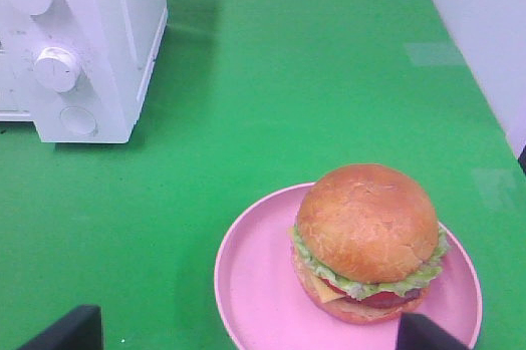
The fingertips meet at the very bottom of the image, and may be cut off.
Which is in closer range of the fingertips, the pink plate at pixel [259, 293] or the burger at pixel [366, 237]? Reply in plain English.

The jaws are nearer to one of the pink plate at pixel [259, 293] and the burger at pixel [366, 237], namely the burger.

